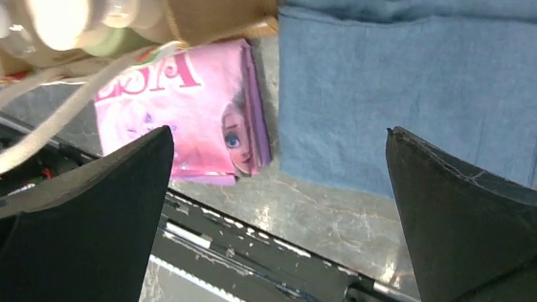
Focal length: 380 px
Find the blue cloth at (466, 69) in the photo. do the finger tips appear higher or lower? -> lower
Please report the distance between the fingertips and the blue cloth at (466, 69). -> 21.9 cm
